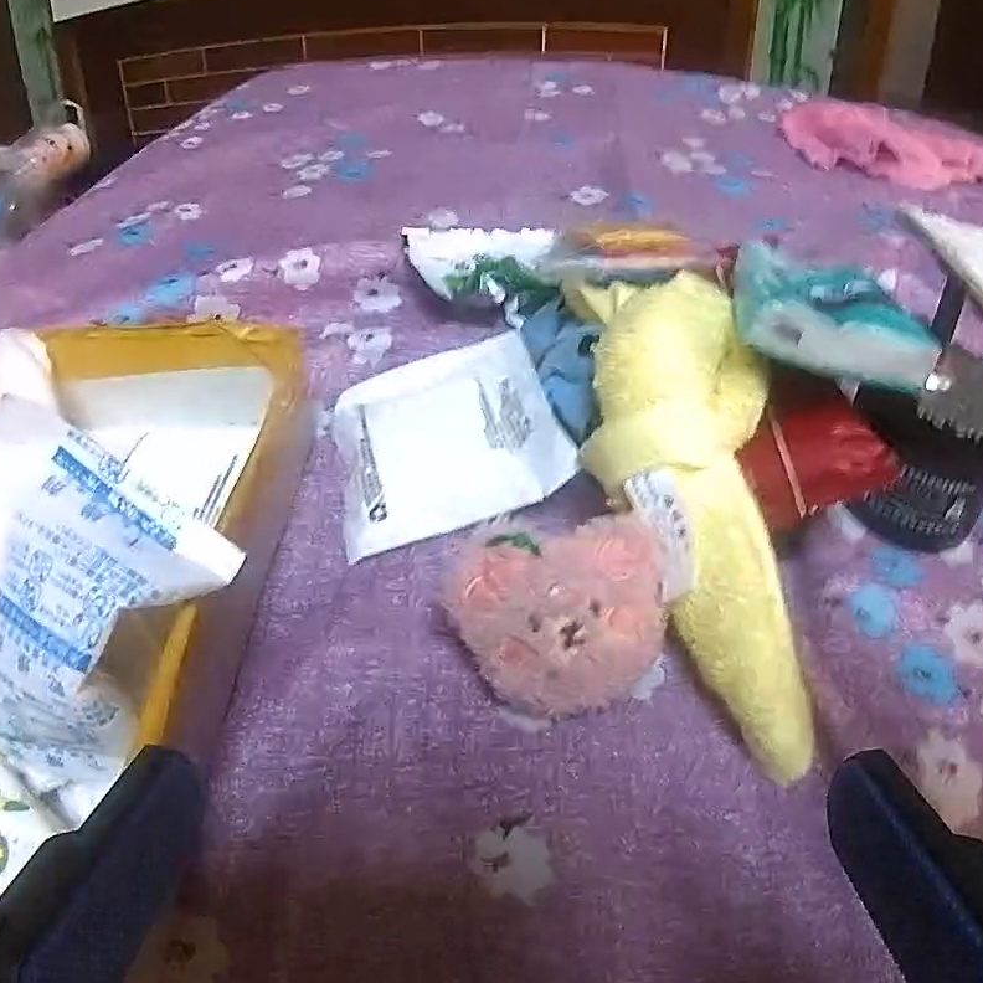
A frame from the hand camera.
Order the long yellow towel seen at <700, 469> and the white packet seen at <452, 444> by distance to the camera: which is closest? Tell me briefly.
the long yellow towel
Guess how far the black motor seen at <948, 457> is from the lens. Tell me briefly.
Roughly 209mm.
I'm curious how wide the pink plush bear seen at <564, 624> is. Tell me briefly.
My estimate is 54mm.
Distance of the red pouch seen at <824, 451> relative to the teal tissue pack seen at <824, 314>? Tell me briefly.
About 42mm.
